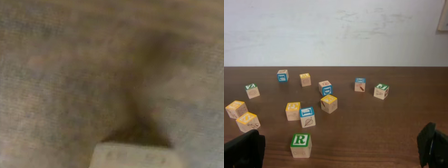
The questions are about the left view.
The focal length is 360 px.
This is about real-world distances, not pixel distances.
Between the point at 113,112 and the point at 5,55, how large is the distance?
45 millimetres

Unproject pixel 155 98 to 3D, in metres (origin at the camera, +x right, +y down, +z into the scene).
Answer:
(0.016, 0.005, 0.135)

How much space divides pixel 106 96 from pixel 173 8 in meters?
0.041

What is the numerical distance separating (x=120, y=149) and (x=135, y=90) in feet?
0.072

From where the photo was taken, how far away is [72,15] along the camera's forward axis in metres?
0.133

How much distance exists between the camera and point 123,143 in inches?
5.38

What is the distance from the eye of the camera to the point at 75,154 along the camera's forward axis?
139mm

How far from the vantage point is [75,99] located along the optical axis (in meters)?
0.137

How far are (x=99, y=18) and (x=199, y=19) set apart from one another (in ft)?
0.121

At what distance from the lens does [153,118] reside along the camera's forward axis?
0.445ft

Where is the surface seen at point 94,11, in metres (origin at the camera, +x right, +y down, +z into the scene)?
(-0.006, -0.027, 0.133)

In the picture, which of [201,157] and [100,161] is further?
[201,157]

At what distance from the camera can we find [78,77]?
13.6 centimetres

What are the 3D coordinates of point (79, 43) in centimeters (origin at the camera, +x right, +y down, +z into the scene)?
(-1.2, -1.5, 13.4)

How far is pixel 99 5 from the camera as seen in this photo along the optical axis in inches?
5.21

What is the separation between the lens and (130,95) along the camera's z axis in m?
0.135

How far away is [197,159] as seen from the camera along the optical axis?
5.38 inches

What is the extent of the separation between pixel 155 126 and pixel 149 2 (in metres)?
0.046
